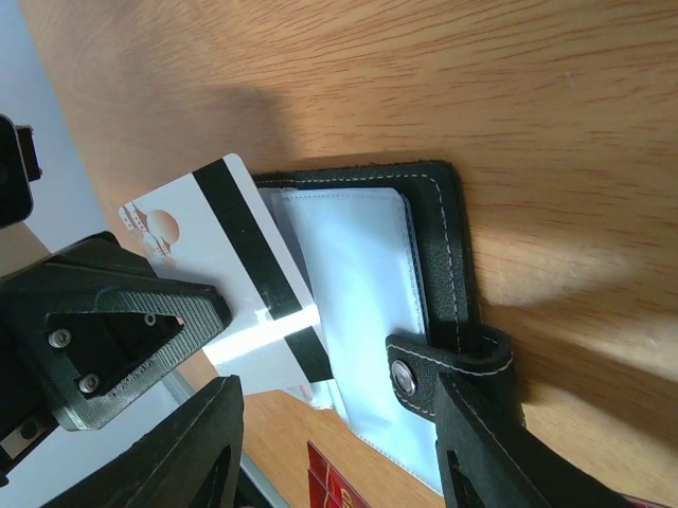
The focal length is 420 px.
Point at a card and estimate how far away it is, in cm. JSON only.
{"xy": [203, 228], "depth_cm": 13.5}
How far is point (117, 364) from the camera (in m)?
0.169
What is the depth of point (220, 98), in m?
0.161
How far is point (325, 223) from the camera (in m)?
0.121
